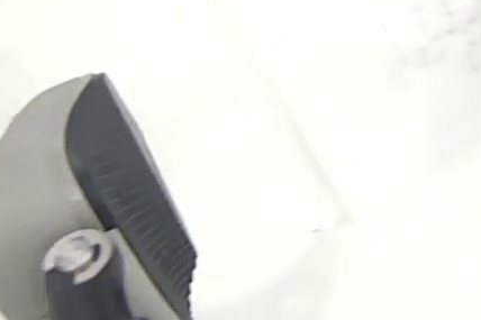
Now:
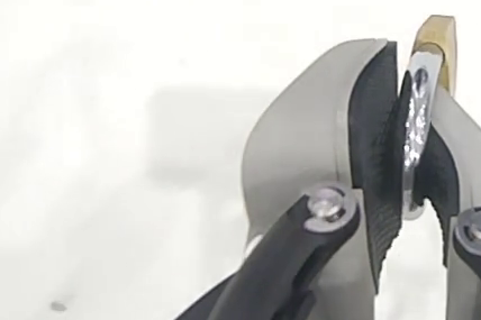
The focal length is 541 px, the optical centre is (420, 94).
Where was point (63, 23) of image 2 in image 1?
out of view
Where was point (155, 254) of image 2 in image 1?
out of view
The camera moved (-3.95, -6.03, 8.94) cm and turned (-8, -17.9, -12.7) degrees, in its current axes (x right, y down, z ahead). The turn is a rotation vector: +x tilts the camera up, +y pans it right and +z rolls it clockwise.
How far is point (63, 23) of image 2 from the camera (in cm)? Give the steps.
Match in image 1: out of view, so can't triangulate
Depth ≈ 18.3 cm
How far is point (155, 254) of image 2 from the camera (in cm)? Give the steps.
Match in image 1: out of view, so can't triangulate
Depth ≈ 19.1 cm
